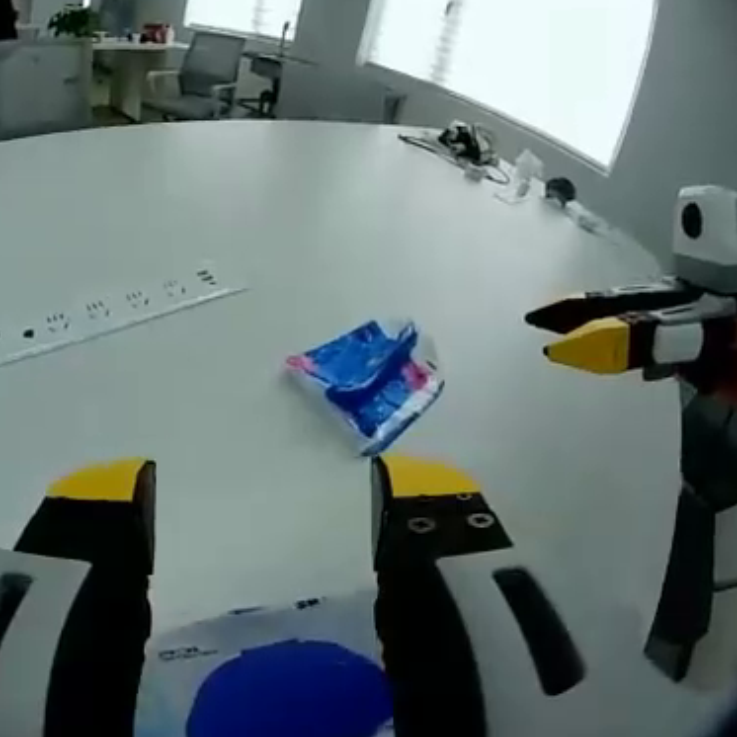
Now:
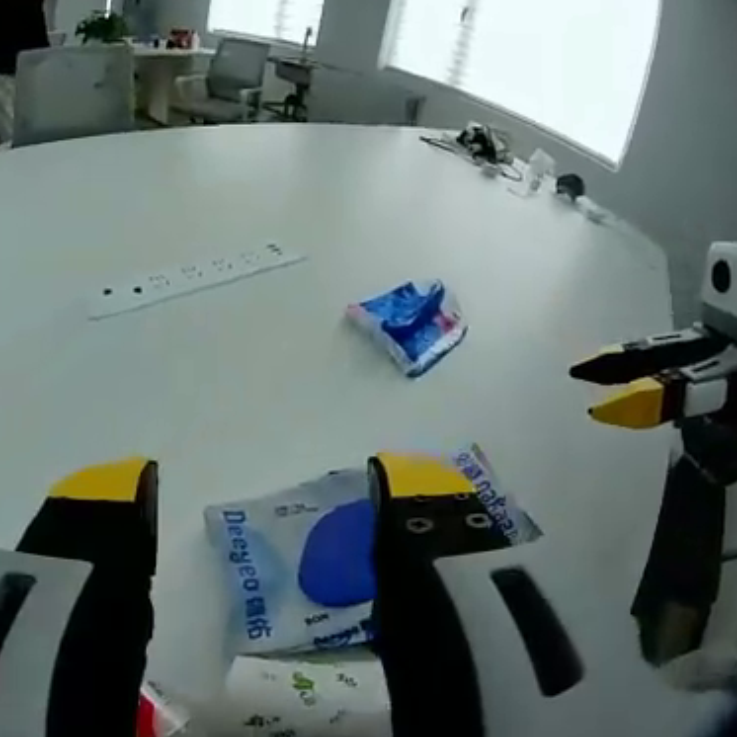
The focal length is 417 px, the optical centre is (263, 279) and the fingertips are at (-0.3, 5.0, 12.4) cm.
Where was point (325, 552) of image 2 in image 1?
[218, 709]
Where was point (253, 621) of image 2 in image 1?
out of view
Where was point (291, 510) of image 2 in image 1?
[180, 654]
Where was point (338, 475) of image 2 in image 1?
[247, 614]
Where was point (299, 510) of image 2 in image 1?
[191, 654]
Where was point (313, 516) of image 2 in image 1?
[209, 662]
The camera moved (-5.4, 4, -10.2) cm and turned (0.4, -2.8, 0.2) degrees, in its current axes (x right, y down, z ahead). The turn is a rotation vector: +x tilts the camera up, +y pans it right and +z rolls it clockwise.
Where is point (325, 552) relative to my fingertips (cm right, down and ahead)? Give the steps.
Match in image 1: (218, 709)
Lens distortion: too large to triangulate
Depth ≈ 22.2 cm
Right of the camera ≈ 3.9 cm
Down from the camera ≈ 17.3 cm
From the fingertips = (right, down, depth) - fingertips = (3.9, 17.3, 22.2) - (-0.3, 5.0, 12.4) = (4.2, 12.3, 9.8) cm
Between the fingers? no
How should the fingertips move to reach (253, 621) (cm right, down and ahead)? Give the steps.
Match in image 1: out of view, so can't triangulate
Depth ≈ 18.0 cm
Right of the camera ≈ -0.6 cm
Down from the camera ≈ 19.7 cm
From the fingertips = (right, down, depth) - fingertips = (-0.6, 19.7, 18.0) - (-0.3, 5.0, 12.4) = (-0.3, 14.7, 5.6) cm
Between the fingers? no
